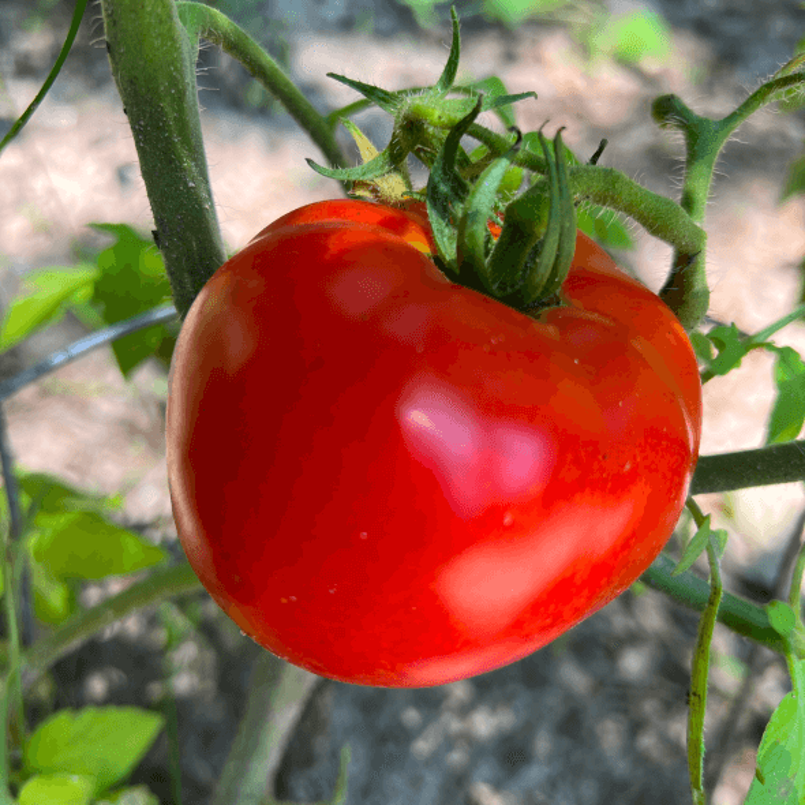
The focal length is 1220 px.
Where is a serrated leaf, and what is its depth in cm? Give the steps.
Pixel: (93, 744)
Edge pixels: (25, 755), (158, 732)
Apparent size = √((158 - 25)² + (755 - 732)²) = 135 px
Actual size ≈ 3.6 cm
Distance from the camera = focal length × actual size / apparent size = 1220 × 3.6 / 135 = 32.5 cm
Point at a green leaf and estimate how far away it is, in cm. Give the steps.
Pixel: (133, 294)
Edge pixels: (122, 224), (142, 360)
Apparent size = √((142 - 122)² + (360 - 224)²) = 137 px
Actual size ≈ 3.5 cm
Distance from the camera = focal length × actual size / apparent size = 1220 × 3.5 / 137 = 31.2 cm
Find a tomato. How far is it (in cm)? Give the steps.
Pixel: (422, 450)
Edge pixels: (168, 430), (692, 467)
Apparent size = √((692 - 168)² + (467 - 430)²) = 525 px
Actual size ≈ 7.6 cm
Distance from the camera = focal length × actual size / apparent size = 1220 × 7.6 / 525 = 17.7 cm
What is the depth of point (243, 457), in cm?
17.3
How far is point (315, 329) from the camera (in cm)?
17.2
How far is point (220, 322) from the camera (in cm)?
17.8
